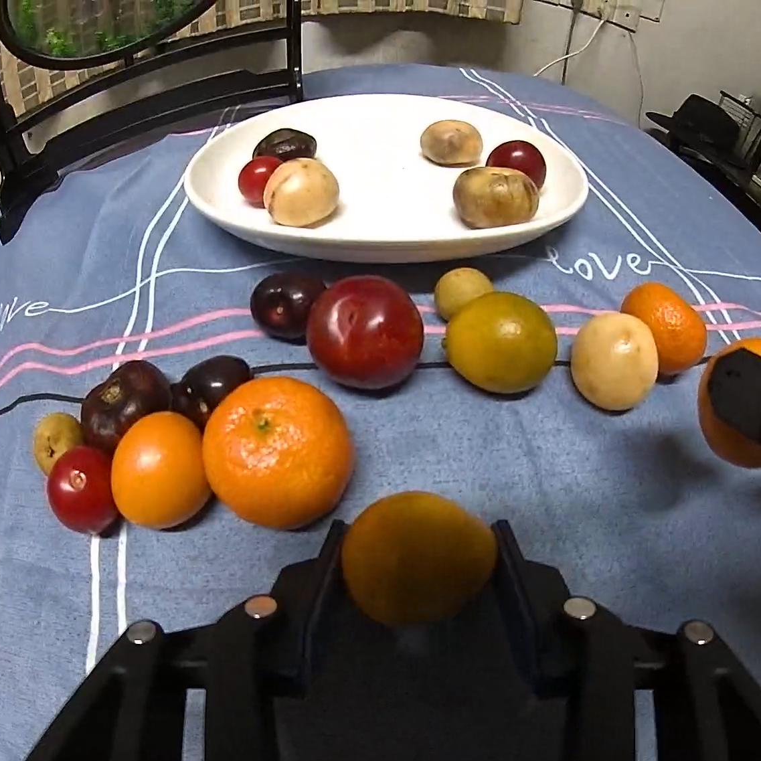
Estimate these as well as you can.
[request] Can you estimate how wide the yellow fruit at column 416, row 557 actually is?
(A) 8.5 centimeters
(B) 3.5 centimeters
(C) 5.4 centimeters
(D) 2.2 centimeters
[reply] B
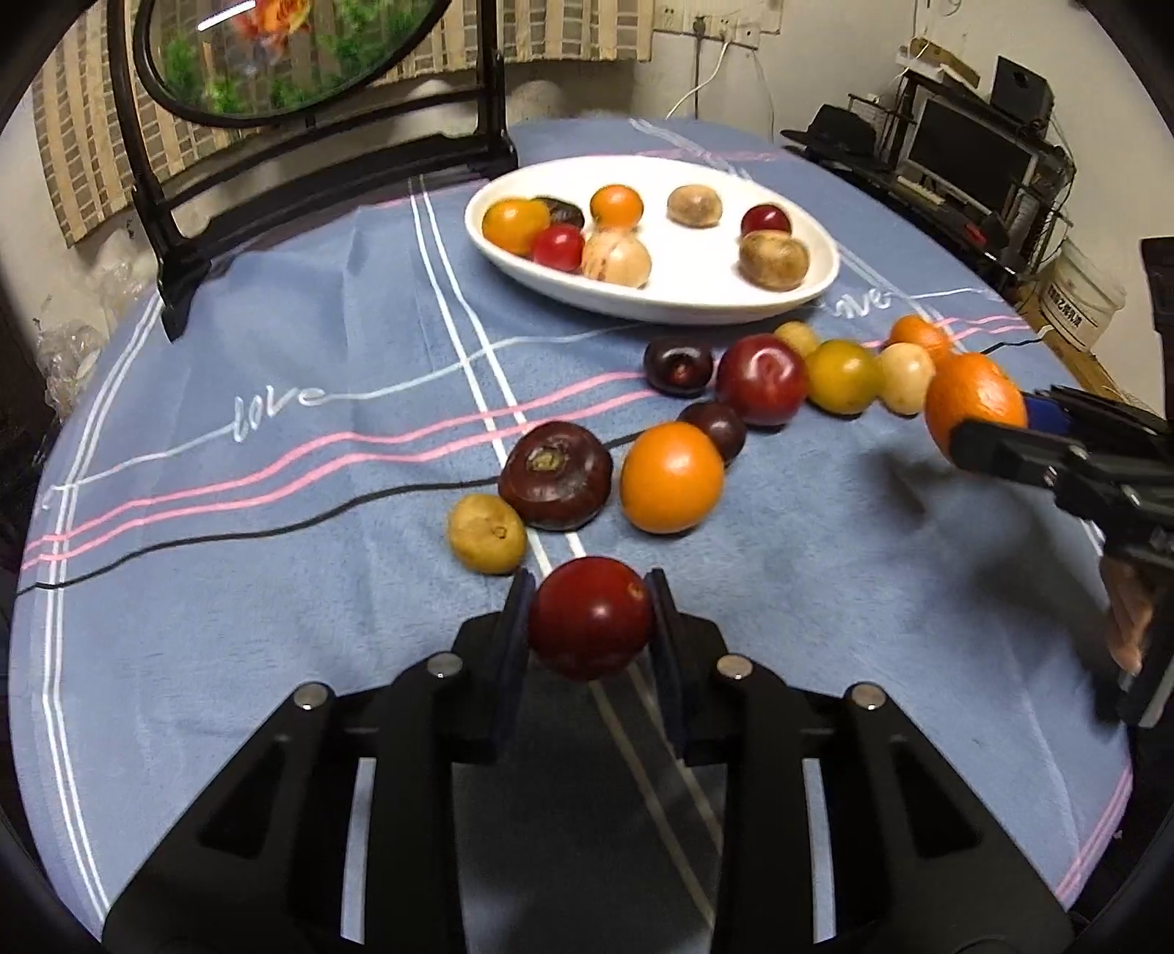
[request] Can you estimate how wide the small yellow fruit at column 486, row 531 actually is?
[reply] 2.6 centimeters
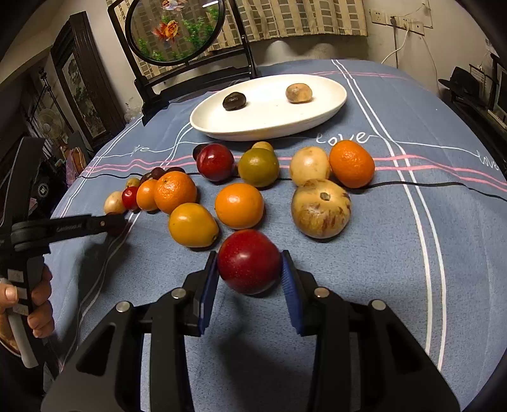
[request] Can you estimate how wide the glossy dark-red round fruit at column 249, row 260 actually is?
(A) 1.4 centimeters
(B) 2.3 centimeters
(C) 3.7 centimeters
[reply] C
